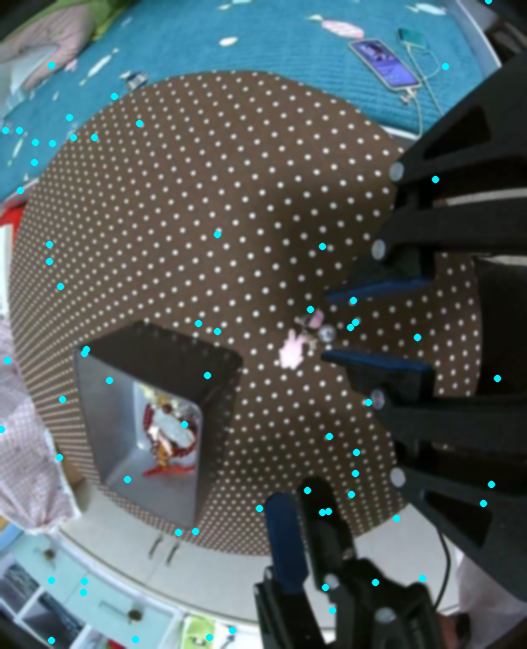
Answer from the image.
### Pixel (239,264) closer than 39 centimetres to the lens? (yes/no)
yes

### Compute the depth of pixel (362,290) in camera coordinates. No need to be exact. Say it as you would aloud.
nine centimetres

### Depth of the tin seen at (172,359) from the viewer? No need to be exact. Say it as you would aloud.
fifteen centimetres

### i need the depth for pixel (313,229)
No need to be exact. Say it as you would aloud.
fourteen centimetres

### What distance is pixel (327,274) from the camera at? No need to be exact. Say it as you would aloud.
fifteen centimetres

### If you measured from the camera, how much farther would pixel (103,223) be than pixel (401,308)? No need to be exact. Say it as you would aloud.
three centimetres

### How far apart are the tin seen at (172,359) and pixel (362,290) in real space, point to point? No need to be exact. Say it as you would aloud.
eleven centimetres

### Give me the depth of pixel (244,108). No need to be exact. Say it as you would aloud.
thirteen centimetres

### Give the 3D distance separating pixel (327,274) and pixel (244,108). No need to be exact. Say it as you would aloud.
thirteen centimetres

